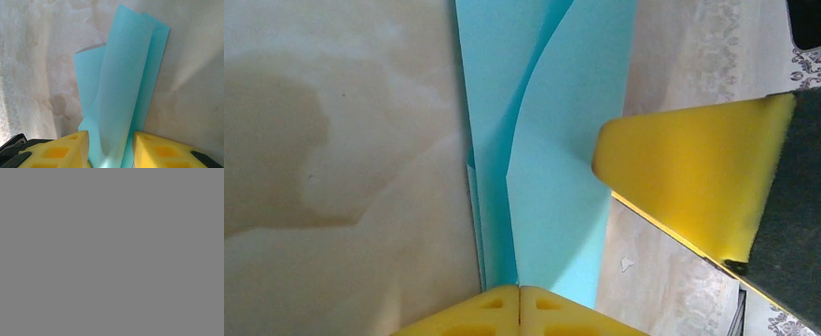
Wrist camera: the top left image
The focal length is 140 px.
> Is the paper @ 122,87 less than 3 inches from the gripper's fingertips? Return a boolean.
true
